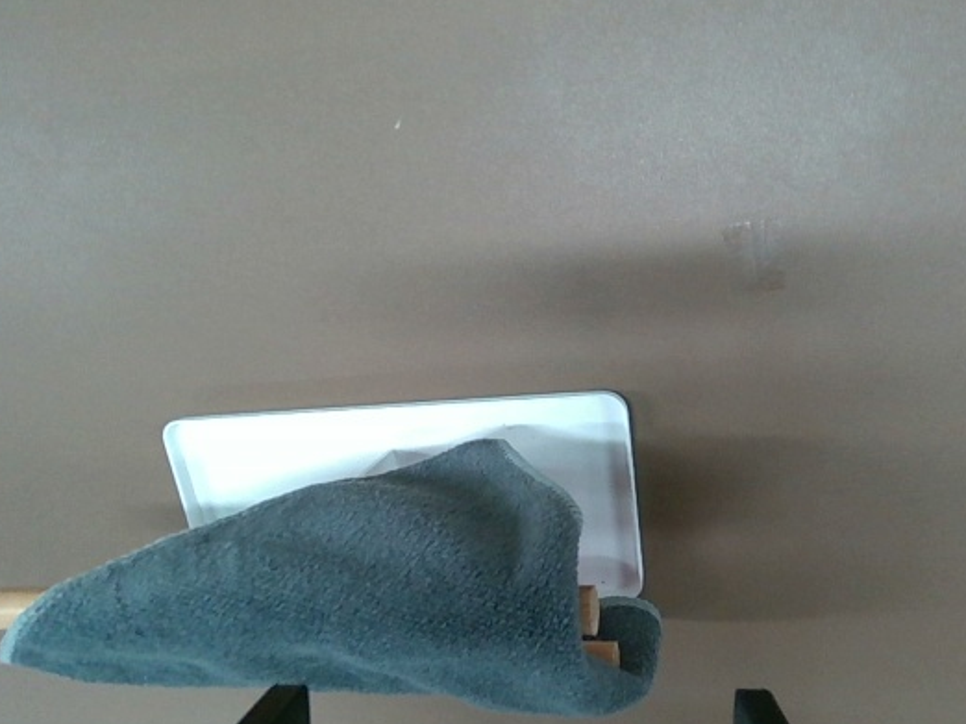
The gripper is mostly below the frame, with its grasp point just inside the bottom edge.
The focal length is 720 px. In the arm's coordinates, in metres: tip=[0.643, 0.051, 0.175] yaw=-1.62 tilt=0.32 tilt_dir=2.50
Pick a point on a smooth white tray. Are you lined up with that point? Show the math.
Smooth white tray: pixel (241, 460)
Going straight down, the gripper lands at: (578, 549)
Offset right in the image: about -0.194 m
Offset up in the image: about -0.025 m (measured in the arm's xy plane; from this camera angle, the point appears above the landing spot)
Image right, in the arm's axes = (cos(yaw), sin(yaw)) = (cos(-1.62), sin(-1.62)) = (-0.049, -0.999)
Image up, in the arm's axes = (-sin(yaw), cos(yaw)) = (0.999, -0.049)
Move = offset right * image right + offset up * image up = -0.194 * (-0.049, -0.999) + (-0.025) * (0.999, -0.049) = (-0.015, 0.195) m
Goal = tip + move = (0.643, 0.051) + (-0.015, 0.195) = (0.628, 0.246) m
Distance to move = sqrt((-0.015)^2 + 0.195^2) = 0.196 m
Lined up (within 0.02 m)? 0.196 >= 0.02, so no
